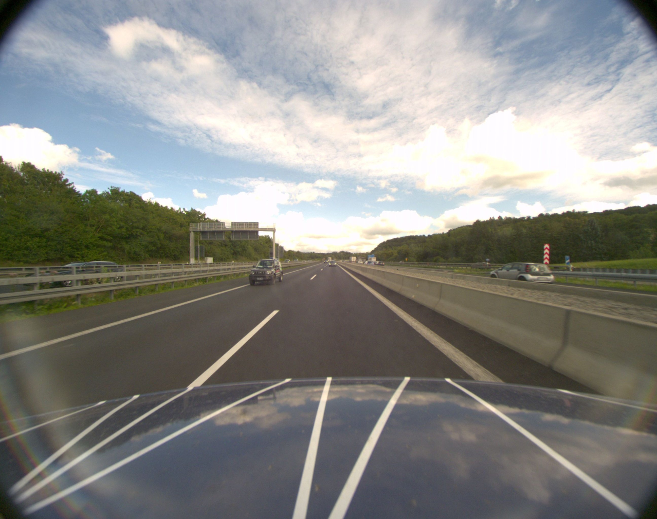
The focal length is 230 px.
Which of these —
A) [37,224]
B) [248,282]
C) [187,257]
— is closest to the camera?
[248,282]

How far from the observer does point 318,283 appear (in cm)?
1657

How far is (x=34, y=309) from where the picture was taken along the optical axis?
760 centimetres

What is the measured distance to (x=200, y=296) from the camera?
1159 cm

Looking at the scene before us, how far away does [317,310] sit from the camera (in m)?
7.72

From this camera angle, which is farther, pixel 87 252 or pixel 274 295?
pixel 87 252

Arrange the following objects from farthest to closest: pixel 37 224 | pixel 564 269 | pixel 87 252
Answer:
pixel 87 252, pixel 37 224, pixel 564 269

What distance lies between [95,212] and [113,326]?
35.2 meters

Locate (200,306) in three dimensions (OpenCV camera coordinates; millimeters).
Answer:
(-4949, 1699, 8801)

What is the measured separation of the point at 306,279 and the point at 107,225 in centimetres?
3048

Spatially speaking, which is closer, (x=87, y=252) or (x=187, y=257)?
(x=87, y=252)

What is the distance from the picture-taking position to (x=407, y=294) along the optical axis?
9098 mm

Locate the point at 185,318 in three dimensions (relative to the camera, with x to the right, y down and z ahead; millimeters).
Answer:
(-4354, 1709, 6978)

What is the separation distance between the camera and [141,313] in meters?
7.79

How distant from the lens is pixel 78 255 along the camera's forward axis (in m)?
27.6

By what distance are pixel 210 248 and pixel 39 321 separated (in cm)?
5688

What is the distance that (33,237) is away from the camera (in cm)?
2343

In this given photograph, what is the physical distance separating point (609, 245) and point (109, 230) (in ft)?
405

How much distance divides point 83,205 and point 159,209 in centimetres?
1587

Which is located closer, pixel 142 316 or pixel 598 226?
pixel 142 316

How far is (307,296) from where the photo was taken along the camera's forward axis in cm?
1065

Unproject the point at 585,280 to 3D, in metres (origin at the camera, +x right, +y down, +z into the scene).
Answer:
(13.28, 0.97, 12.00)

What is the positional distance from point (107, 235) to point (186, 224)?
2340cm
